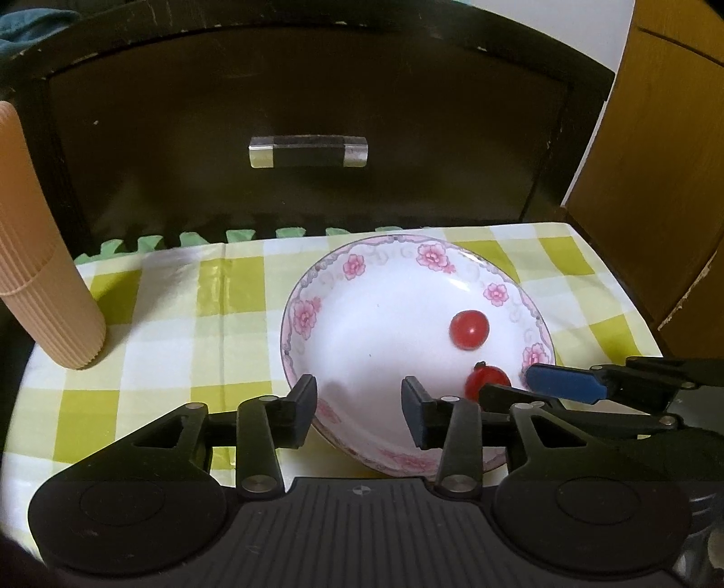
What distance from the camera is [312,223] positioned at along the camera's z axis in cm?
29.3

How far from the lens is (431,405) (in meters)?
0.110

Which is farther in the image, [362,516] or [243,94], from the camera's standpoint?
[243,94]

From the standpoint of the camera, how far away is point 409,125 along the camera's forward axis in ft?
0.774

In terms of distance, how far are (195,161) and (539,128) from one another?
0.965ft

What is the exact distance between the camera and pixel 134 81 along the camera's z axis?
0.531ft

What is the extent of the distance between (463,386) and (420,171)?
177 mm

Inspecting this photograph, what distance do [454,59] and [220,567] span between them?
0.940 feet

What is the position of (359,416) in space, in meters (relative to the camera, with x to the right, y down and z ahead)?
(-0.001, 0.064, 0.188)

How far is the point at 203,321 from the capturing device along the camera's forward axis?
22.4 centimetres

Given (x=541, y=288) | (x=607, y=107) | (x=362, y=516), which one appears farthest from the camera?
(x=607, y=107)

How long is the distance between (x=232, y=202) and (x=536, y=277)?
0.280 m

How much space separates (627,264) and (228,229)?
79.9 cm

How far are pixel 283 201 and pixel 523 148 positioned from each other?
8.69 inches

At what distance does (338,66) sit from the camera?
0.192 m

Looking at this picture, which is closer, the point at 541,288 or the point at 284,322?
the point at 284,322

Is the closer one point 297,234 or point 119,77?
point 119,77

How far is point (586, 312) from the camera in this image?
0.266 m

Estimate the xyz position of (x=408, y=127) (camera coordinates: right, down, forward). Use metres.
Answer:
(0.038, -0.139, 0.237)

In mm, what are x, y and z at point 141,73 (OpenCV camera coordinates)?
(-156, -165, 160)

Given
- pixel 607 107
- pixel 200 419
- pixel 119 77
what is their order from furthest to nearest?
pixel 607 107, pixel 119 77, pixel 200 419

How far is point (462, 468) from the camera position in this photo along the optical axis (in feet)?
0.215

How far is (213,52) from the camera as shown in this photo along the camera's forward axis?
0.543 ft
